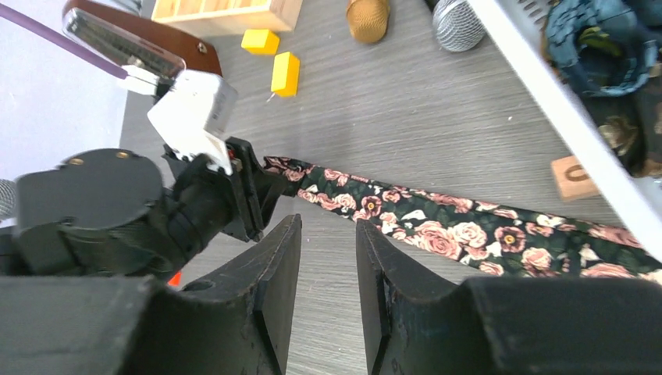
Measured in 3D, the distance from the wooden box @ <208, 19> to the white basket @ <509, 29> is 0.45 metres.
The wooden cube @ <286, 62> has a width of 0.03 metres.
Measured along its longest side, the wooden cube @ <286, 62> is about 0.06 metres.
